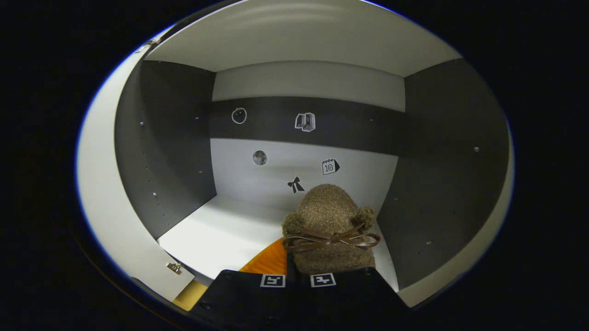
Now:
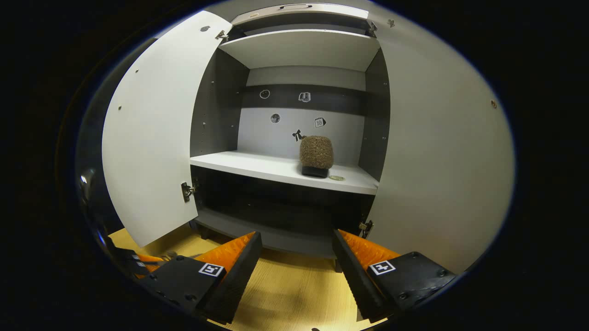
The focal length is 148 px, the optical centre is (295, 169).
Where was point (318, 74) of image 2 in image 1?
[328, 77]
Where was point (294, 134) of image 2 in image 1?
[291, 183]
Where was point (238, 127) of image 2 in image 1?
[211, 168]
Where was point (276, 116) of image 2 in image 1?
[260, 154]
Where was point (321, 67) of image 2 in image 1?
[332, 65]
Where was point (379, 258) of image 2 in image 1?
on the gripper
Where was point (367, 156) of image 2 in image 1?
[393, 228]
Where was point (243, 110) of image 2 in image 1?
[212, 142]
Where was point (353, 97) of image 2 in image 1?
[385, 124]
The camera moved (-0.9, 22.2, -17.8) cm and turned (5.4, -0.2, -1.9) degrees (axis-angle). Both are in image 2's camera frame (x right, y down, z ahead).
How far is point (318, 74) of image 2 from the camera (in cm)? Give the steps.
Same point in image 1: (328, 77)
Lens distortion: too large to triangulate
Depth by eye ≈ 46.2 cm
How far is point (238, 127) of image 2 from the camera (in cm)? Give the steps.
Same point in image 1: (211, 168)
Lens distortion: too large to triangulate
Depth by eye ≈ 56.6 cm
